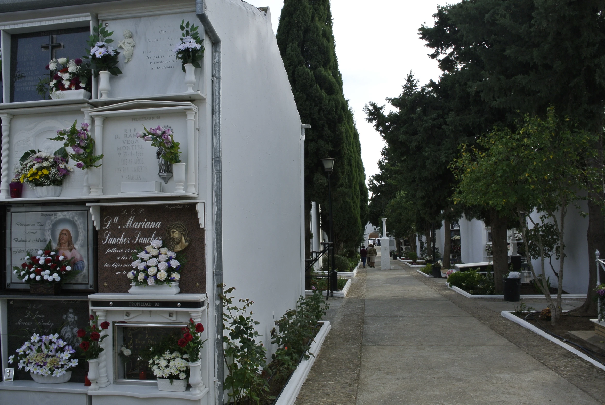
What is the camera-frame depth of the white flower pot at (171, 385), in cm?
414.8
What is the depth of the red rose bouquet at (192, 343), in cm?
402.0
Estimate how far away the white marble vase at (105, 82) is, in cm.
453.1
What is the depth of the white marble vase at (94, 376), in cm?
432.4
